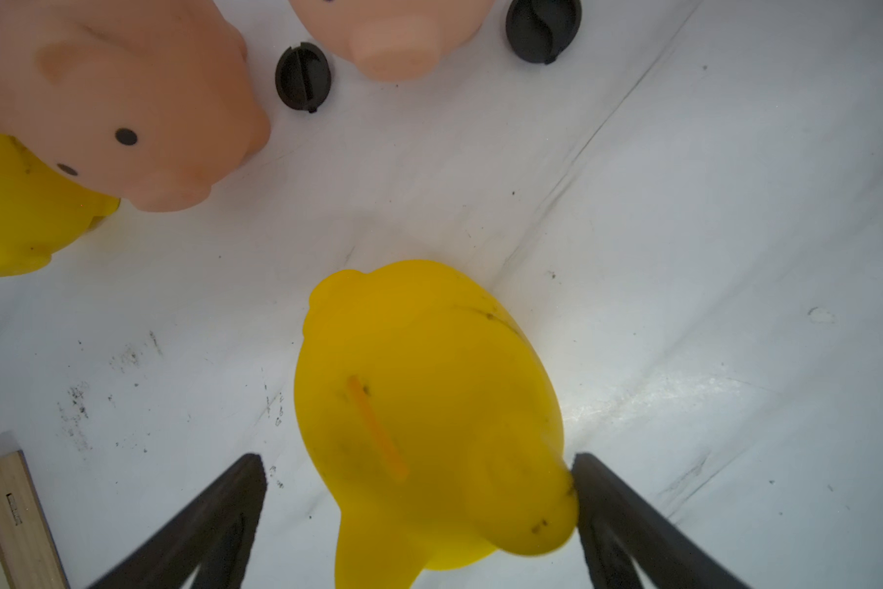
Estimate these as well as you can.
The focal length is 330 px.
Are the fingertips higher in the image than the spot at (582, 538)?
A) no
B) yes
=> B) yes
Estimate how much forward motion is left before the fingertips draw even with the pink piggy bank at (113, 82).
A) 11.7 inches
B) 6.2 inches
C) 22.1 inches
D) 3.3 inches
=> D) 3.3 inches
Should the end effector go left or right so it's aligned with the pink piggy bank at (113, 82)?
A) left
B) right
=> A) left
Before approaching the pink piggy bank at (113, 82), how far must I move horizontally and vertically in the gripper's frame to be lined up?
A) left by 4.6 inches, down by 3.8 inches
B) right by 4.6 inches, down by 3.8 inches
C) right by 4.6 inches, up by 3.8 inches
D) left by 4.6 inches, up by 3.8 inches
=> D) left by 4.6 inches, up by 3.8 inches
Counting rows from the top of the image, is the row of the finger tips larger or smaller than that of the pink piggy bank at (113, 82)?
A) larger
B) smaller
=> A) larger
